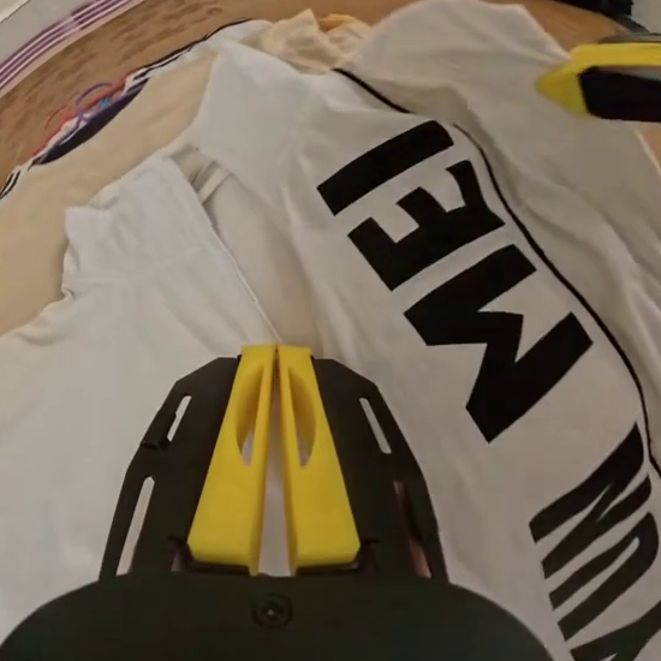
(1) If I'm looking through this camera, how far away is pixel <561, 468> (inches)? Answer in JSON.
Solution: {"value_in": 5}
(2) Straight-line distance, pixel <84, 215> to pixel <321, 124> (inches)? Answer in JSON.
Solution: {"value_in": 7}
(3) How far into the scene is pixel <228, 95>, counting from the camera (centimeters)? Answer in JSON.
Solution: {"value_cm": 17}
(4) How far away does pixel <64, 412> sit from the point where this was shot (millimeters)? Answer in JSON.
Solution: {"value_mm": 153}
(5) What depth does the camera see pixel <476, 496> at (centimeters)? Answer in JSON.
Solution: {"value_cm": 12}
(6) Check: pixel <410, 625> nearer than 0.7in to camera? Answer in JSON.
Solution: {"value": false}
